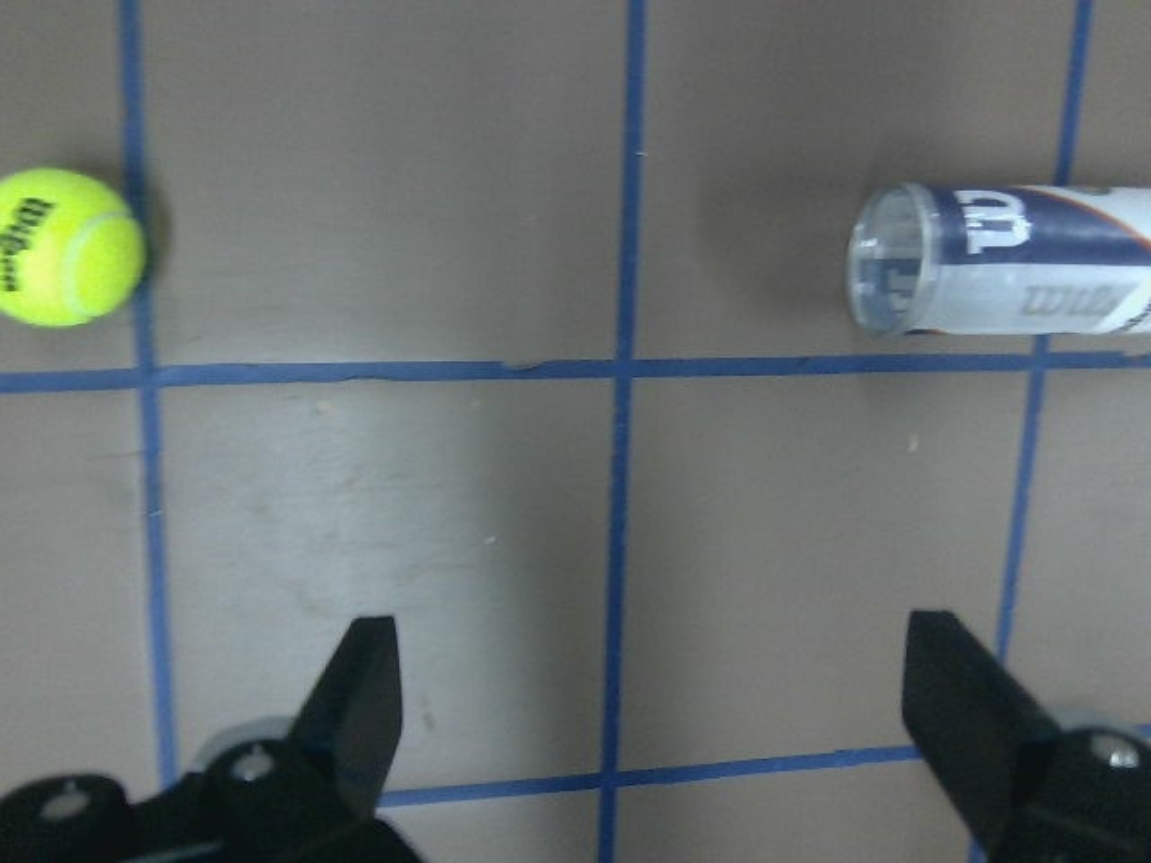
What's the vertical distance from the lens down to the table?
approximately 44.0 cm
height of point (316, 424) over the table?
approximately 0.0 cm
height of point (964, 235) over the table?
approximately 7.4 cm
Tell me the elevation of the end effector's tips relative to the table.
approximately 29.4 cm
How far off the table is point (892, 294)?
approximately 3.4 cm
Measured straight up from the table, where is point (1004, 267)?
approximately 7.5 cm
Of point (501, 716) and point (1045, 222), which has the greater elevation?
point (1045, 222)
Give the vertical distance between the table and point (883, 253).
approximately 2.3 cm
